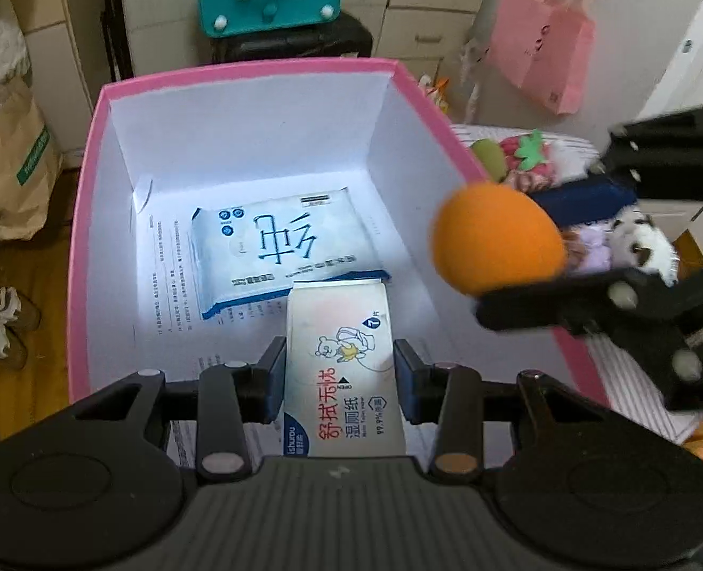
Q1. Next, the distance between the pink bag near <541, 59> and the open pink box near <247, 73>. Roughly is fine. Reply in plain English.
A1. roughly 88 centimeters

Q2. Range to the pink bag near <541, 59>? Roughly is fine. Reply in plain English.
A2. The depth is 78 centimeters.

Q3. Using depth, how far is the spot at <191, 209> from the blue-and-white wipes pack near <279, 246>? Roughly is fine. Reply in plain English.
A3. About 8 centimeters apart.

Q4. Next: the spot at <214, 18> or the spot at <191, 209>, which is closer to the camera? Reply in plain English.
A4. the spot at <191, 209>

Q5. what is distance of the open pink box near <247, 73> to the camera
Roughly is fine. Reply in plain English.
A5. Roughly 22 centimeters from the viewpoint.

